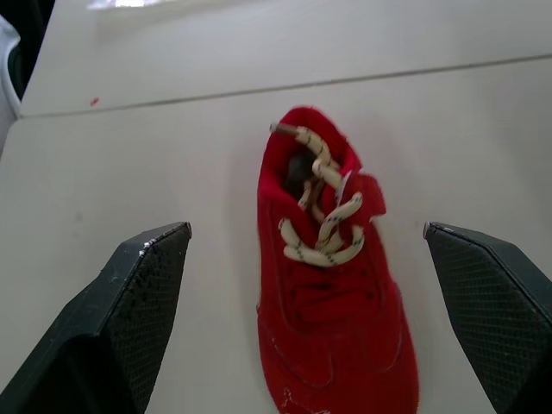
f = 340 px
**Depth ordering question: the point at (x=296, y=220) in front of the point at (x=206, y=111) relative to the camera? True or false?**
true

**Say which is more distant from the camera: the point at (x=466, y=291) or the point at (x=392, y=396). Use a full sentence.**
Between the point at (x=466, y=291) and the point at (x=392, y=396), the greater distance from the camera belongs to the point at (x=392, y=396).

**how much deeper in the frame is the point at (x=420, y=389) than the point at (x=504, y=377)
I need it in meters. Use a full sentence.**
Subtracting the depth of the point at (x=504, y=377) from that of the point at (x=420, y=389) gives 0.112 m.

